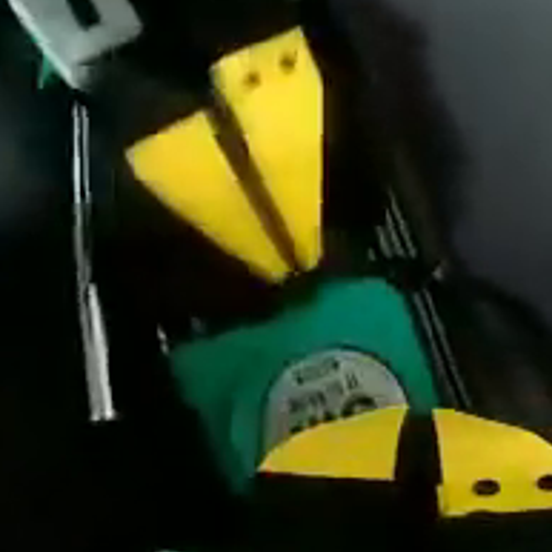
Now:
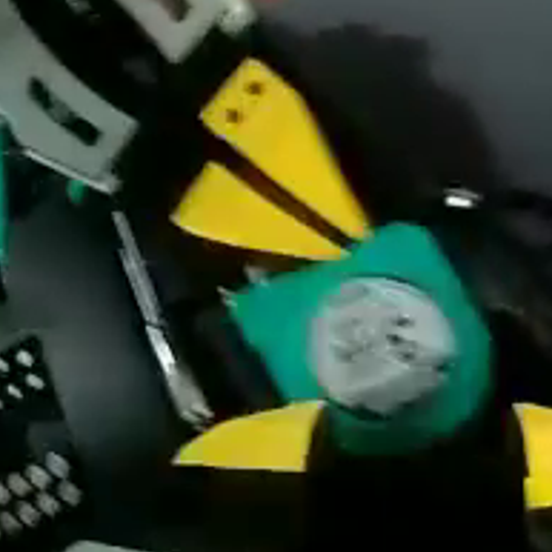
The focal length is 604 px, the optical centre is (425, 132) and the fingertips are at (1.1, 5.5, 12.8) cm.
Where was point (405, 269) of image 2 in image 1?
[381, 346]
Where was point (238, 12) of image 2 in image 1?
out of view
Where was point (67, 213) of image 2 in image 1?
[22, 90]
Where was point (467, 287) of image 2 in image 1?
[433, 376]
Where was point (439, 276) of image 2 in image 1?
[411, 360]
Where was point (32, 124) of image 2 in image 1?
out of view
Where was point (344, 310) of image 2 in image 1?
[311, 382]
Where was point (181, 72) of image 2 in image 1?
[219, 6]
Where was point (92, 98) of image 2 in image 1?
out of view
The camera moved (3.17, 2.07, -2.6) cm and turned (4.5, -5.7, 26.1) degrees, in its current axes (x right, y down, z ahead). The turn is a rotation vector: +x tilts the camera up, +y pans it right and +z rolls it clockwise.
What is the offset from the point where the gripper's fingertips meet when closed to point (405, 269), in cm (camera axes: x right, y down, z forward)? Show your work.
Same point in image 1: (381, 346)
Lens distortion: small
Without the rotation = (381, 346) rotated by (-4.5, 5.7, -26.1) degrees = (552, 385)
Shift in x = 552 - 405 = 147 px
Pixels from centre = 552 - 425 = 127 px
Depth = (focal length × move right - pixels from centre × move ahead) / shift = (604 × 3.17 - 127 × (-2.6)) / 147 = (1914.68 - (-330.2)) / 147 = 2244.88 / 147 = 15.3 cm
Right of the camera = (x - centre x) × depth / focal length = (405 - 425) × 15.3 / 604 = -0.5 cm
Down from the camera = (y - centre y) × depth / focal length = (269 - 132) × 15.3 / 604 = 3.5 cm
From the fingertips = (right, down, depth) - fingertips = (-0.5, 3.5, 15.3) - (1.1, 5.5, 12.8) = (-1.6, -2.0, 2.5) cm
Is that point where the fingertips would close? no
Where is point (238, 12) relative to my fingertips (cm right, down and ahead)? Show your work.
Same point in image 1: out of view, so can't triangulate
Estimated depth ≈ 15.3 cm
Right of the camera ≈ -5.0 cm
Down from the camera ≈ -3.2 cm
From the fingertips = (right, down, depth) - fingertips = (-5.0, -3.2, 15.3) - (1.1, 5.5, 12.8) = (-6.1, -8.7, 2.5) cm
Is that point where the fingertips would close? no
